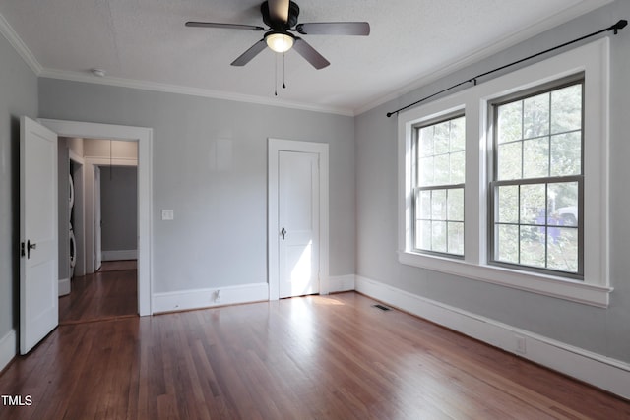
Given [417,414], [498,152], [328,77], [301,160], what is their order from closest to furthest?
[417,414]
[498,152]
[328,77]
[301,160]

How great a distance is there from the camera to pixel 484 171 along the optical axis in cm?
328

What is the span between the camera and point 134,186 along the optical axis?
8625 millimetres

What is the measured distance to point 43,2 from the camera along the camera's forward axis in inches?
97.4

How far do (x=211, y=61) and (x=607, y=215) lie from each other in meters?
3.58

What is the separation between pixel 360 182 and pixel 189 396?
12.0ft

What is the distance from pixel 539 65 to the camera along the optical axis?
2781 mm

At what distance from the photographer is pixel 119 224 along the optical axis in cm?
847

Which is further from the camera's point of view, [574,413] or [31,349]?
[31,349]

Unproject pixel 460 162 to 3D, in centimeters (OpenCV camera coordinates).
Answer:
(152, -50, 367)

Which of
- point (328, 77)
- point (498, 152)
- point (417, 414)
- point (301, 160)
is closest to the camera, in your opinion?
point (417, 414)

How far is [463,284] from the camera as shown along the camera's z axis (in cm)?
351

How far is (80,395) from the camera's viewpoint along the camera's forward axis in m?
2.37

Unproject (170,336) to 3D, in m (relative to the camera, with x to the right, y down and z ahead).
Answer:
(-1.42, 1.25, 3.45)

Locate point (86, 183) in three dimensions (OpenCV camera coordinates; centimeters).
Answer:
(-429, -50, 655)

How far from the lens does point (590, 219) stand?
97.3 inches

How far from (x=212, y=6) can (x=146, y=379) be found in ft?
9.11

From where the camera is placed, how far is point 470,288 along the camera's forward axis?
135 inches

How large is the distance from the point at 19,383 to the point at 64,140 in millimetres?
3816

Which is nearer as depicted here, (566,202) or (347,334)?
(566,202)

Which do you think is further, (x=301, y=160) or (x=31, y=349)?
(x=301, y=160)

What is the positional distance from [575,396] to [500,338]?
0.78 meters

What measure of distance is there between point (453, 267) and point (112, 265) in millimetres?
7203
